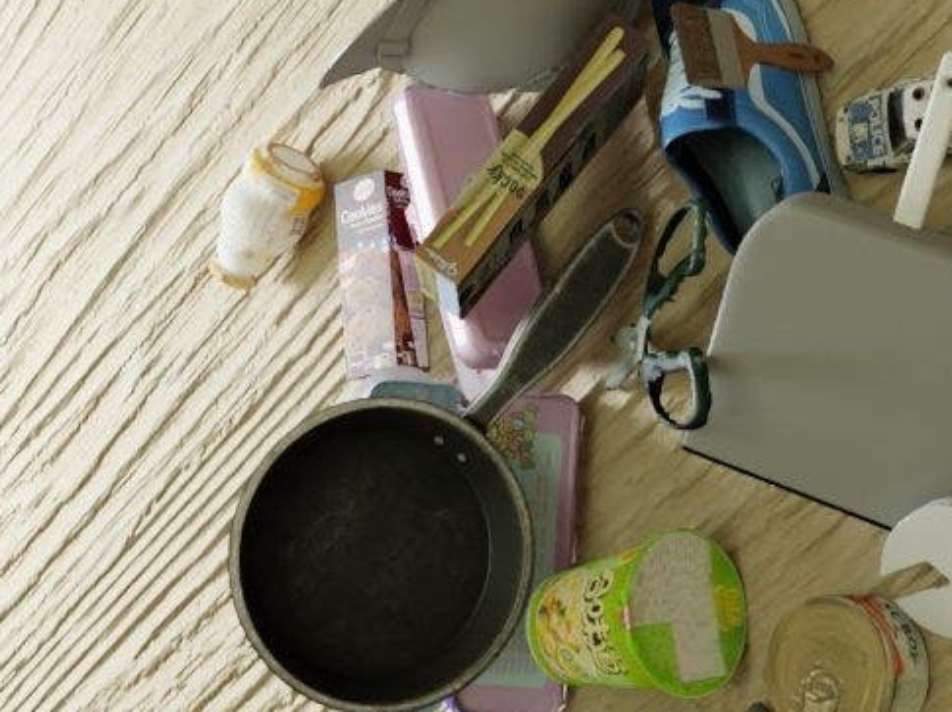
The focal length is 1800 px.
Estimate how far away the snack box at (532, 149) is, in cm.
108.5
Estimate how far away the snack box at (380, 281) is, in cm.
126.7
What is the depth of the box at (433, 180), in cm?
119.9
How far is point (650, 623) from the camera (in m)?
1.027
